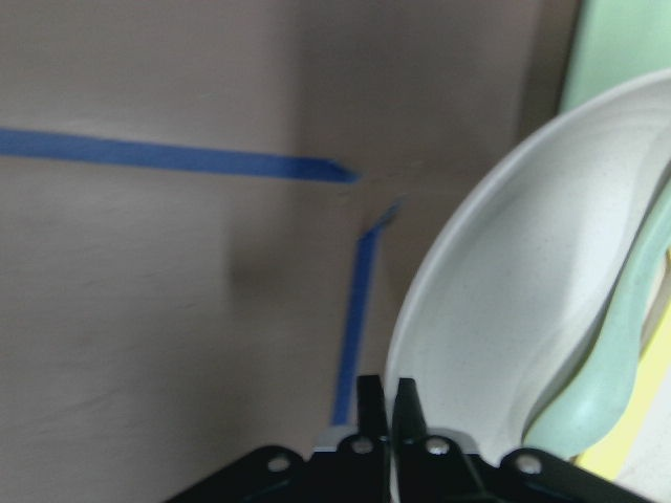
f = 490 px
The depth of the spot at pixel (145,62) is nineteen centimetres.
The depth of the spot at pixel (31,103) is nineteen centimetres.
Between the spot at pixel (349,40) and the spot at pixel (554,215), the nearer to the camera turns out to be the spot at pixel (554,215).
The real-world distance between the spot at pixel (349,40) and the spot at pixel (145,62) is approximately eight centimetres.
